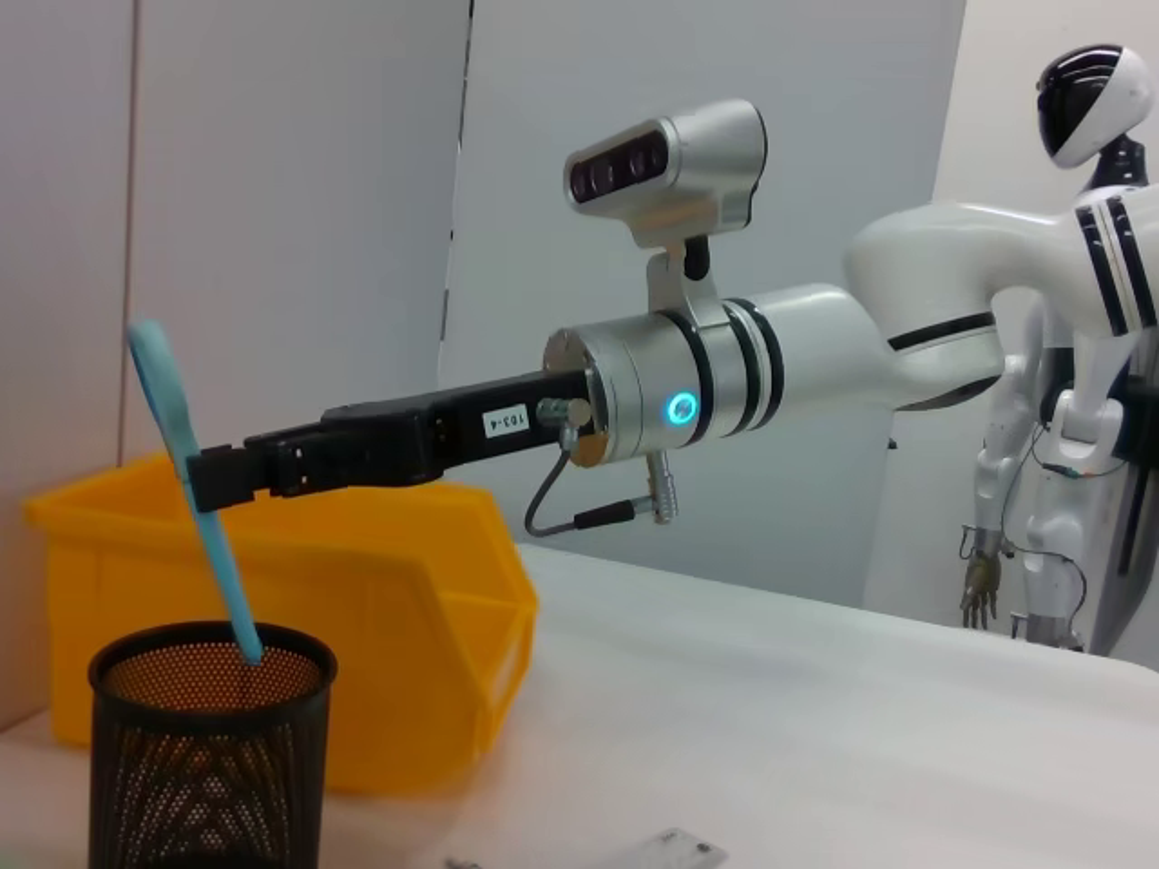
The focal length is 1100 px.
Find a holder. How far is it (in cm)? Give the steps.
Location: (209, 763)
Edge pixels: (91, 744), (326, 744)
Size in the image = 326 - 91 = 235 px
Real size ≈ 7.5 cm
Depth = focal length · real size / size in the image = 1100 · 7.5 / 235 = 35.1 cm
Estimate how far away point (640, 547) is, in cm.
97.0
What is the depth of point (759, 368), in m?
0.494
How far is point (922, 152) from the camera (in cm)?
89.5
